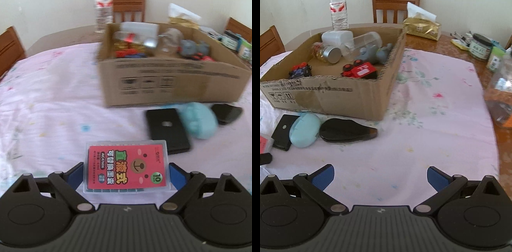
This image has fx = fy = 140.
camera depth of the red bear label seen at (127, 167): 13.4 centimetres
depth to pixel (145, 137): 17.8 centimetres
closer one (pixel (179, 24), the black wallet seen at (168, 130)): The black wallet seen at (168, 130)
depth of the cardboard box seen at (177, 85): 18.1 centimetres
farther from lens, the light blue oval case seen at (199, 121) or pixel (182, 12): Pixel (182, 12)
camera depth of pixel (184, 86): 18.2 centimetres
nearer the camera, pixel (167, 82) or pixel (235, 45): Pixel (167, 82)
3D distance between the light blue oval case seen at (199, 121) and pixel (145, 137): 7.2 centimetres
